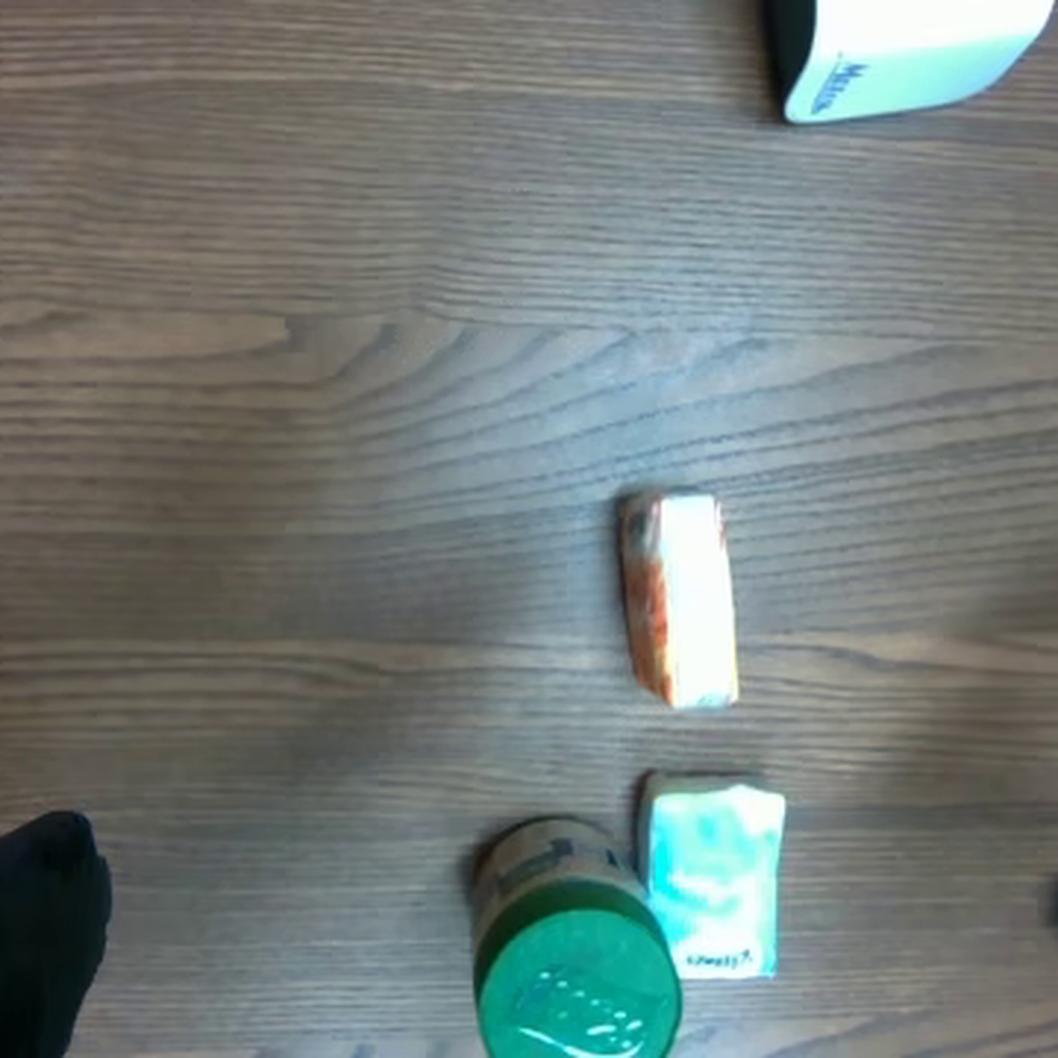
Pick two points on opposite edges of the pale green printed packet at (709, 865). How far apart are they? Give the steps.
True size: about 7.6 cm
Opposite edges: (705, 978), (713, 778)
Apparent size = sqrt((713 - 705)^2 + (978 - 778)^2) = 200 px
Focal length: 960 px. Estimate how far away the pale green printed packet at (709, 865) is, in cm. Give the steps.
Depth = focal length * true size / apparent size = 960 * 7.6 / 200 = 36.5 cm
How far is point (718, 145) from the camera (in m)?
0.376
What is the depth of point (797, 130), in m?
0.380
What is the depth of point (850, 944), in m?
0.399
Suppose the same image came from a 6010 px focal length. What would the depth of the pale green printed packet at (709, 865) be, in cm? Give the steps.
Depth = focal length * true size / apparent size = 6010 * 7.6 / 200 = 228.4 cm
